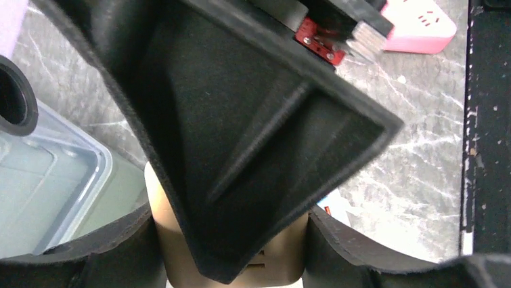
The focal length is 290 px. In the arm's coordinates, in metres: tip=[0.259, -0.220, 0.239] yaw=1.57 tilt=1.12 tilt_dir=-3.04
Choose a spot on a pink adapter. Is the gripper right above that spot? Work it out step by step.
Pink adapter: at (422, 33)
Where the gripper would land: (237, 198)
Offset right in the image ≈ 0.174 m
Offset up in the image ≈ 0.214 m
Image right, in the arm's axes = (cos(yaw), sin(yaw)) = (cos(1.57), sin(1.57)) = (0.001, 1.000)
Image up, in the arm's axes = (-sin(yaw), cos(yaw)) = (-1.000, 0.001)
Move = offset right × image right + offset up × image up = 0.174 × (0.001, 1.000) + 0.214 × (-1.000, 0.001) = (-0.214, 0.174) m
Goal = tip + move = (0.259, -0.220) + (-0.214, 0.174) = (0.045, -0.046) m
Length of the move = √((-0.214)² + 0.174²) = 0.276 m
Lined up (within 0.02 m)? 0.276 ≥ 0.02, so no
